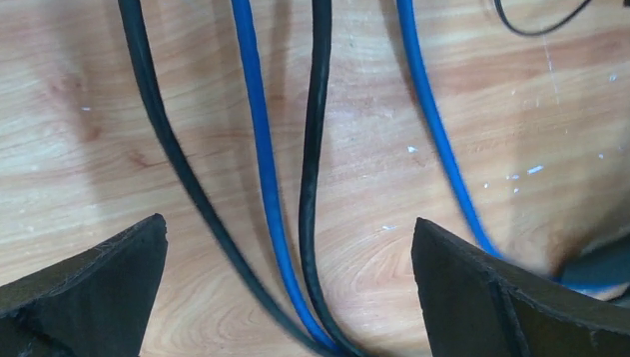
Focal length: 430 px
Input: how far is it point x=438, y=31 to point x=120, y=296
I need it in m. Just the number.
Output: 0.152
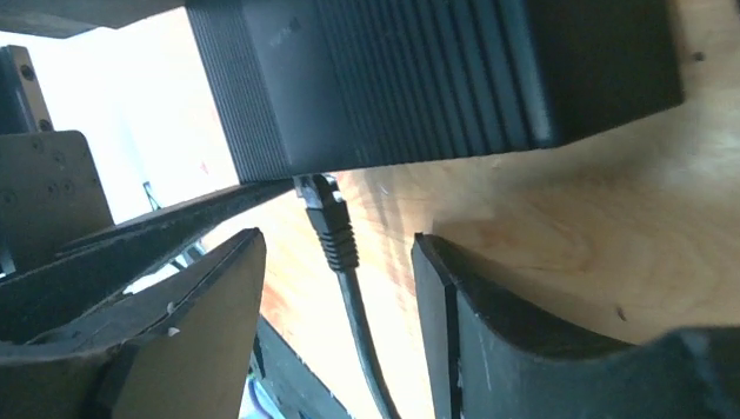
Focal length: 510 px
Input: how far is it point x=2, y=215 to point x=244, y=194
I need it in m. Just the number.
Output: 0.067
